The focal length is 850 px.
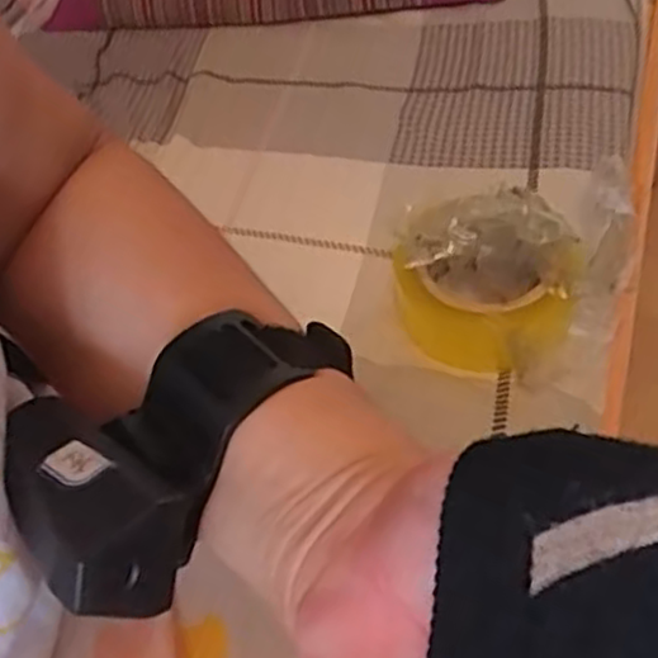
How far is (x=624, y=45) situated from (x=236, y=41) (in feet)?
1.22

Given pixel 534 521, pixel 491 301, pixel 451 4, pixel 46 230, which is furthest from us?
pixel 451 4

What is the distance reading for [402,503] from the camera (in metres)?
0.18

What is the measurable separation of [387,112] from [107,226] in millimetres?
491

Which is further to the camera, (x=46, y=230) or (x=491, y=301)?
(x=491, y=301)

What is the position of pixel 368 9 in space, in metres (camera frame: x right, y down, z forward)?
(0.038, -0.312, 0.822)

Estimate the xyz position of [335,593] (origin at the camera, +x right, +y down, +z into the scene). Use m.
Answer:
(0.001, 0.057, 0.188)

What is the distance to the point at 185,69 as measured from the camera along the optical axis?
825 millimetres

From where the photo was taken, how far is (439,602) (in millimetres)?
161

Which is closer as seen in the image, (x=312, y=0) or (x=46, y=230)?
(x=46, y=230)

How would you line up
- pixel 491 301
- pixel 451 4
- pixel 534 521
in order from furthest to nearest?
pixel 451 4
pixel 491 301
pixel 534 521

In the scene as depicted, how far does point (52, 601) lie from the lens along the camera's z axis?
26.6 cm

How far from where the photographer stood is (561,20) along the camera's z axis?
0.74m

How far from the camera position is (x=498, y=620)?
15.4cm

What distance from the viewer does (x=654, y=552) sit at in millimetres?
146

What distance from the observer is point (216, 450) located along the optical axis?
22.6cm

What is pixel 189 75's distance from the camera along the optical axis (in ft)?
2.69

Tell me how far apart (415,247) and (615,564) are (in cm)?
36.7

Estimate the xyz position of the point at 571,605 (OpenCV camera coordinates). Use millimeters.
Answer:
(41, 47, 148)

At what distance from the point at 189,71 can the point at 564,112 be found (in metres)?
0.36

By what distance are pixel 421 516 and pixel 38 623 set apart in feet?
0.49

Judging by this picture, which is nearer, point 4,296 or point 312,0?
point 4,296
